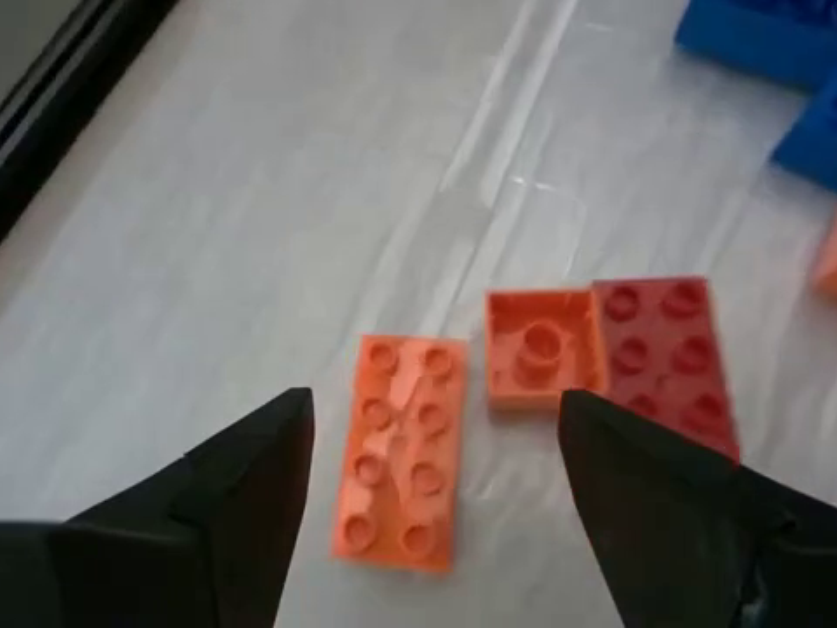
[request] The orange brick @ (543, 342) is fixed in place; which horizontal direction should the orange block @ (394, 508) be shifted to reach it?
[reply] right
[request] To land on the orange block @ (394, 508), should the orange brick @ (543, 342) move up or down on screen?
[reply] down
[request] I'm curious, is the orange brick @ (543, 342) wider than 0.64 inches? True or false?
[reply] true
[request] Is the orange block @ (394, 508) less broad than 2 inches? True or false?
[reply] true
